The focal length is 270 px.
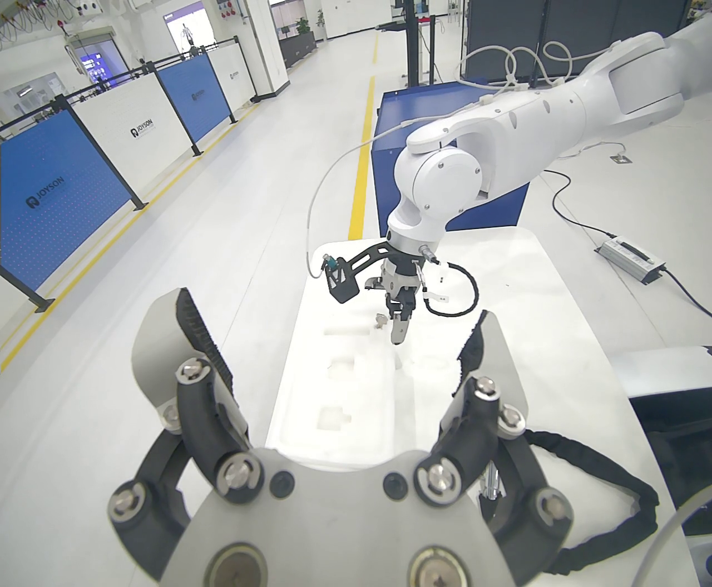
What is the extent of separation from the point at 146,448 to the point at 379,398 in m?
1.18

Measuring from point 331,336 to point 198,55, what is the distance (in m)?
5.37

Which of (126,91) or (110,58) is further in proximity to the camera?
(110,58)

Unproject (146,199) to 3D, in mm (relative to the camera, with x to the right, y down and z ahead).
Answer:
(-2314, -1175, 3061)

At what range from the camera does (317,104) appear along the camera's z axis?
13.830 ft

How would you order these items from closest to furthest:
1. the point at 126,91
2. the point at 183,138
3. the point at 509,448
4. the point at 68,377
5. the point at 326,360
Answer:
the point at 509,448 → the point at 326,360 → the point at 68,377 → the point at 126,91 → the point at 183,138

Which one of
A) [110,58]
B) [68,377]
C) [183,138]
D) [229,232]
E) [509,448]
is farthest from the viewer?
[110,58]

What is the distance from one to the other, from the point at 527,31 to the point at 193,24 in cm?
556.6

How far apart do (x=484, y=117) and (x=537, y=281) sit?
449mm

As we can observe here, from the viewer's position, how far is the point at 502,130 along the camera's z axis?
26.8 cm

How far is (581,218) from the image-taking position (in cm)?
150.5

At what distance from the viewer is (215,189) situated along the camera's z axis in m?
2.82

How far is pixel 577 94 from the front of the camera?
0.862ft

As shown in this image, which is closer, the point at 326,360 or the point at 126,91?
the point at 326,360

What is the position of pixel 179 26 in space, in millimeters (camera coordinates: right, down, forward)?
(-3009, -5089, 4504)

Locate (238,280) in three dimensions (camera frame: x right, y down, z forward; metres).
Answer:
(-0.664, -0.111, 1.722)

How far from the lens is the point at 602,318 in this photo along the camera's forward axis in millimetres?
1092

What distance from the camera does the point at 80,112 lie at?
2.24m

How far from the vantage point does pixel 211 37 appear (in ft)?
15.12

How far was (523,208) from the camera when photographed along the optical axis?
65.73 inches

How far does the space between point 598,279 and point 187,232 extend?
284.9cm

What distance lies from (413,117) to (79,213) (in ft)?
9.96

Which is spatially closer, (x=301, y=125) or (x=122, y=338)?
(x=122, y=338)
